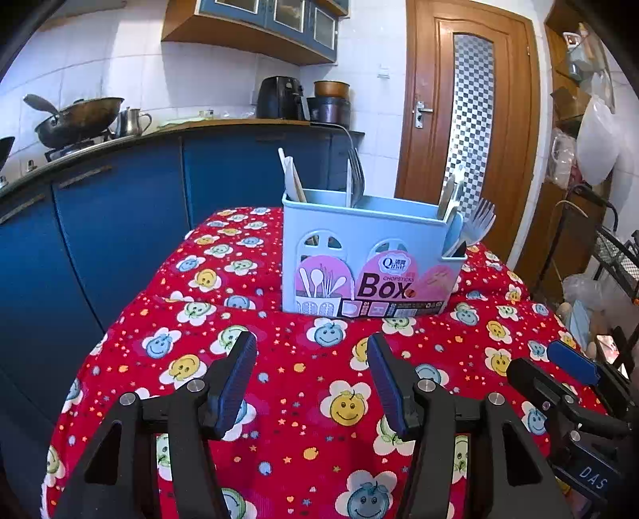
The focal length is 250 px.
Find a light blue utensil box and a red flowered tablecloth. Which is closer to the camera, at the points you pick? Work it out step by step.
Light blue utensil box: pixel (372, 256), depth ≈ 20.7 cm
Red flowered tablecloth: pixel (292, 371), depth ≈ 18.4 cm
Comparison: 18.4 < 20.7
Closer: red flowered tablecloth
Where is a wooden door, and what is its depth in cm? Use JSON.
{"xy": [467, 120], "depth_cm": 102.9}
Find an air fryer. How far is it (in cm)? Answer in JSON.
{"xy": [280, 98], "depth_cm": 100.8}
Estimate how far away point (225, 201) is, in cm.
76.2
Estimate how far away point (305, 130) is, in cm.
97.0
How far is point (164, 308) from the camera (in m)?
0.227
